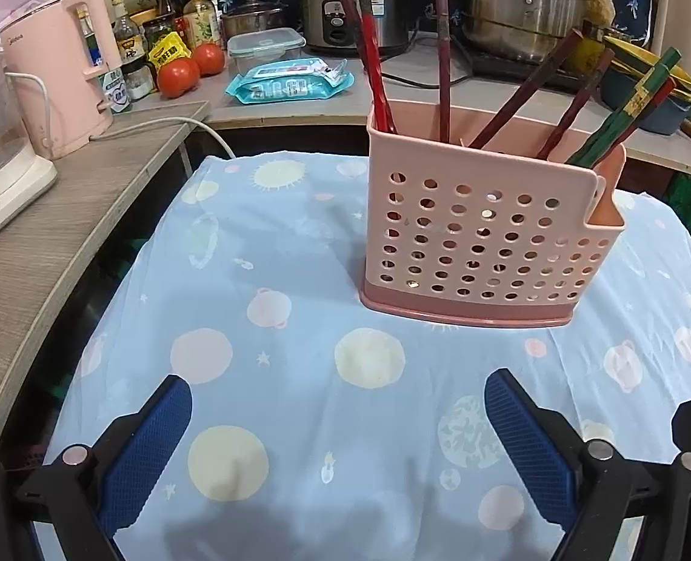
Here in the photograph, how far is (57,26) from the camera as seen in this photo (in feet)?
0.999

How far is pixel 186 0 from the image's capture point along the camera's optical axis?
0.681m

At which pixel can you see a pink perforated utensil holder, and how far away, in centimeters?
(473, 237), 22.2 centimeters

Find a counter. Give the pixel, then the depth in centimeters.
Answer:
(31, 212), 33.0 centimeters

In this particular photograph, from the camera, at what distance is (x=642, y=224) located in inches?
14.29

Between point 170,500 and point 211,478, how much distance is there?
0.033 meters

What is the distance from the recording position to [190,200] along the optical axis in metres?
0.381

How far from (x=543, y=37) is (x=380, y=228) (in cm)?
62.6

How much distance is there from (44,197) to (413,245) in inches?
17.59

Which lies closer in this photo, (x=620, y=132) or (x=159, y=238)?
(x=620, y=132)

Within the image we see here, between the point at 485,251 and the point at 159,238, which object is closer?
the point at 485,251

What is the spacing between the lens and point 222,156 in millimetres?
520

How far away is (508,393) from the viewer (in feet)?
0.318

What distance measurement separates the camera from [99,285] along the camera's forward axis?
38.4 centimetres

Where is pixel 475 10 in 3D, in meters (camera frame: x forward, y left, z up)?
(0.562, -0.262, 0.529)

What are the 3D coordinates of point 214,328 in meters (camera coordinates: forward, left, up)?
(0.272, 0.100, -0.037)

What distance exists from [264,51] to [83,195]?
420 millimetres

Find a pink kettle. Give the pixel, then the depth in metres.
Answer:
(55, 73), 0.343 metres

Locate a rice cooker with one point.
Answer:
(352,0)

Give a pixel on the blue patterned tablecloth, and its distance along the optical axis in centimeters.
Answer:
(273, 297), 29.2 centimeters

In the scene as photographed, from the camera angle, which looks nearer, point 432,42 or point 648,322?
point 648,322

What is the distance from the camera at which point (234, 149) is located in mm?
541
